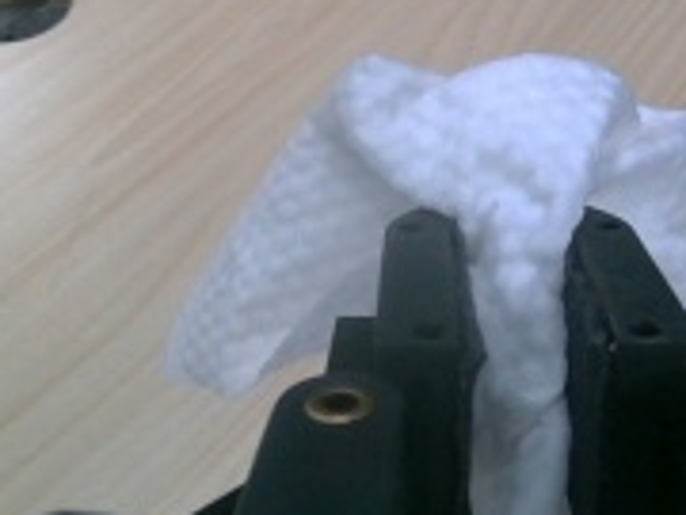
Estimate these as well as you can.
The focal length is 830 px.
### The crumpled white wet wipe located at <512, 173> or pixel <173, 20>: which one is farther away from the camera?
pixel <173, 20>

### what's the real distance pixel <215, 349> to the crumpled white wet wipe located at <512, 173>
roughly 0.074 metres

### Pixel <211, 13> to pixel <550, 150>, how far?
roughly 0.267 metres

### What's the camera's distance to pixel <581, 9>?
roughly 0.361 metres

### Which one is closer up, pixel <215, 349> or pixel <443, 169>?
pixel <443, 169>

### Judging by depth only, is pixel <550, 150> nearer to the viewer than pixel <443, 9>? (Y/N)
Y

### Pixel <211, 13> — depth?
roughly 0.344 metres

